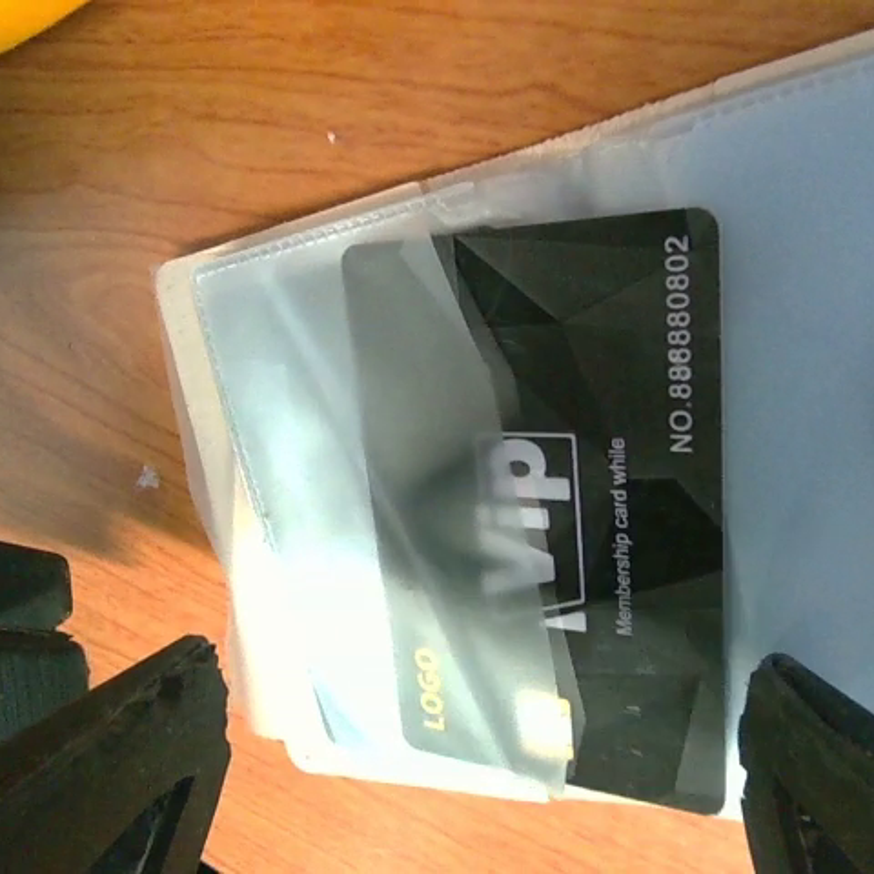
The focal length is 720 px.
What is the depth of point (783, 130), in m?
0.086
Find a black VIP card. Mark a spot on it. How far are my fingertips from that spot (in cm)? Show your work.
Where the fingertips would meet: at (491, 676), depth ~ 9.6 cm
Black VIP card: at (596, 310), depth ~ 9.3 cm
Forward = object depth - fingertip depth = 9.3 - 9.6 = -0.3 cm
Right of the fingertips ~ 1.4 cm
Down from the fingertips ~ -4.9 cm
Straight-line distance = sqrt(forward**2 + right**2 + down**2) = sqrt((-0.3)**2 + 1.4**2 + (-4.9)**2) = 5.1 cm
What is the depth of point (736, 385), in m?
0.089
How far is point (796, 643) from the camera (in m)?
0.095
